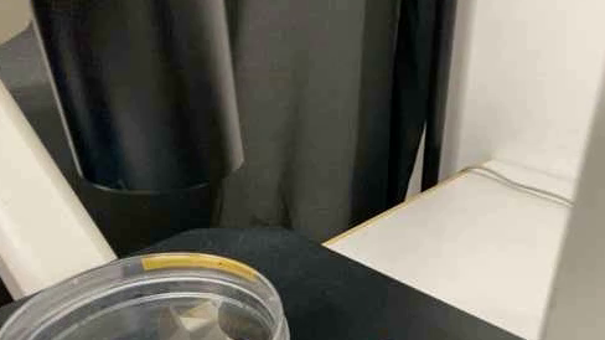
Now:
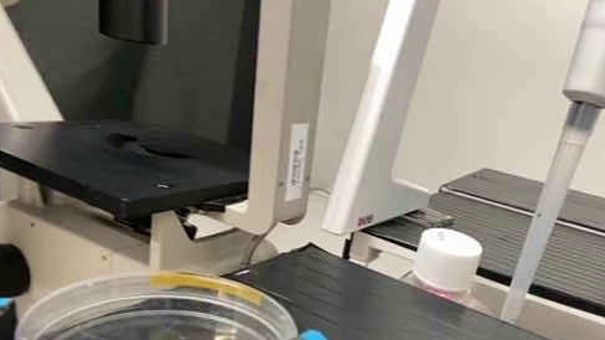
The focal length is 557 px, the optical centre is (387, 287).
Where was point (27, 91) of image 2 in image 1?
[66, 227]
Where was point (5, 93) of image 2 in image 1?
[26, 247]
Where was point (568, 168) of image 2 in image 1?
out of view
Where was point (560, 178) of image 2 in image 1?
out of view
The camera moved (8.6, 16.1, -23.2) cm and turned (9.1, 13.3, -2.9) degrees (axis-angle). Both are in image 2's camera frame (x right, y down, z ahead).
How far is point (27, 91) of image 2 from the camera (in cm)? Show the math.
Same point in image 1: (66, 227)
Lens distortion: small
Corrected for the turn = (66, 227) rotated by (-9.1, -13.3, 2.9) degrees = (-131, 290)
Disparity in y = 290 - 91 = 199 px
Pixels from centre = 290 - 287 = 3 px
Depth = (focal length × move down - pixels from centre × move ahead) / disparity = (557 × 16.1 - 3 × (-23.2)) / 199 = (8967.7 - (-69.6)) / 199 = 9037.3 / 199 = 45.4 cm
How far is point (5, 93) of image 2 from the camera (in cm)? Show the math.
Same point in image 1: (26, 247)
Lens distortion: small
Corrected for the turn = (26, 247) rotated by (-9.1, -13.3, 2.9) degrees = (-193, 311)
Disparity in y = 311 - 93 = 218 px
Pixels from centre = 311 - 287 = 24 px
Depth = (focal length × move down - pixels from centre × move ahead) / disparity = (557 × 16.1 - 24 × (-23.2)) / 218 = (8967.7 - (-556.8)) / 218 = 9524.5 / 218 = 43.7 cm
